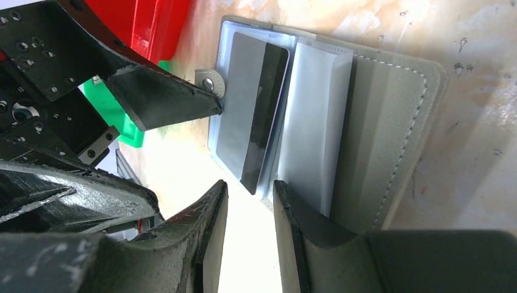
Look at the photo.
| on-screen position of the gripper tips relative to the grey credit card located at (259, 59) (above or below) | Below. |
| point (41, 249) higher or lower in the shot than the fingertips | Lower. |
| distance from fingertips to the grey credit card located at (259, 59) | 7.0 centimetres. |
